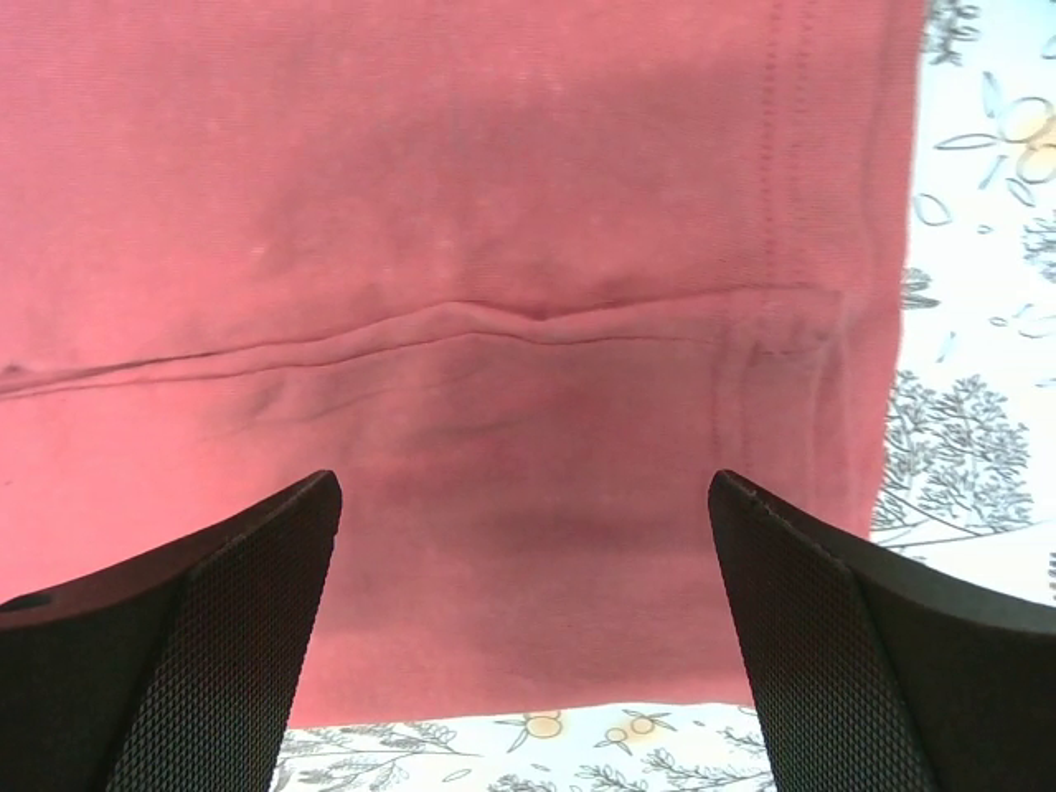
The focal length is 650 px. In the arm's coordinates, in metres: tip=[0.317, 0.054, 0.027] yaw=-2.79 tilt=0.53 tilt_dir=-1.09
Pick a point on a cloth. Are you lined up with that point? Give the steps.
Cloth: at (522, 264)
Where the gripper would land: (528, 456)
Offset right in the image ≈ -0.002 m
Offset up in the image ≈ 0.048 m
Image right, in the arm's axes = (cos(yaw), sin(yaw)) = (cos(-2.79), sin(-2.79)) = (-0.939, -0.344)
Image up, in the arm's axes = (-sin(yaw), cos(yaw)) = (0.344, -0.939)
Move = offset right · image right + offset up · image up = -0.002 · (-0.939, -0.344) + 0.048 · (0.344, -0.939) = (0.018, -0.044) m
Target = tip + move = (0.317, 0.054) + (0.018, -0.044) = (0.335, 0.010) m
Distance to move = √(0.018² + (-0.044)²) = 0.048 m
Lined up (within 0.02 m)? 0.048 ≥ 0.02, so no
